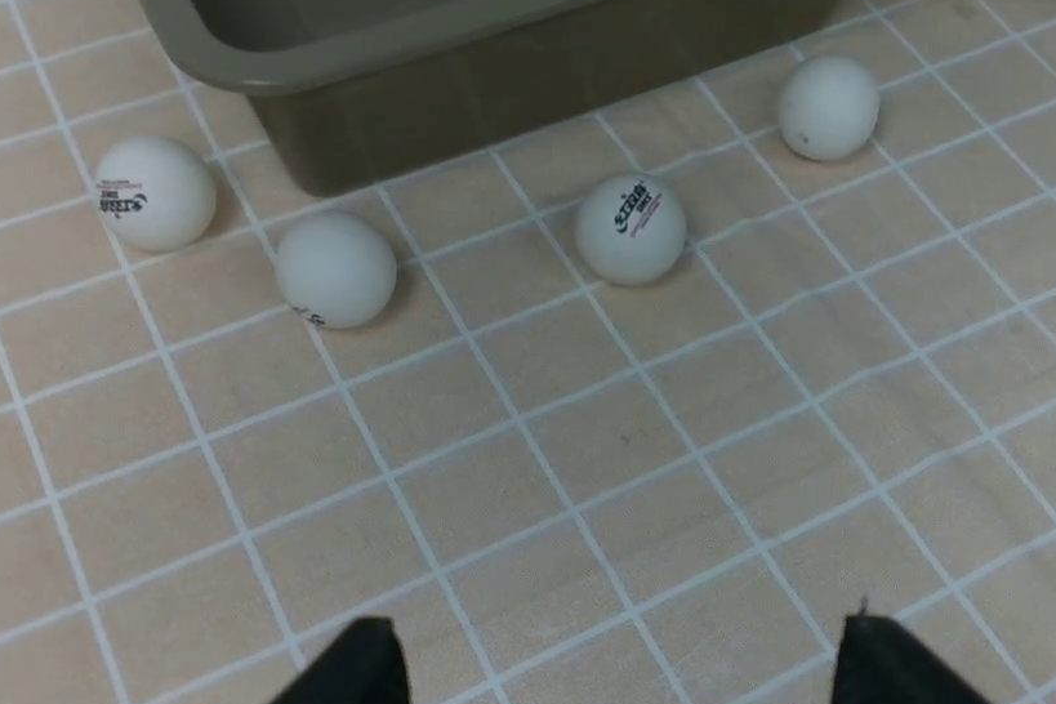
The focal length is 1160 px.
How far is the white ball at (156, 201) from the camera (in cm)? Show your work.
Actual size ≈ 3.9 cm
Opposite edges: (156, 138), (156, 252)
Size in pixels = 252 - 138 = 114 px
Distance = focal length × actual size / size in pixels = 1160 × 3.9 / 114 = 39.7 cm
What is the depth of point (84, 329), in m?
0.402
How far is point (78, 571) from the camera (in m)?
0.355
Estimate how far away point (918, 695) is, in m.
0.096
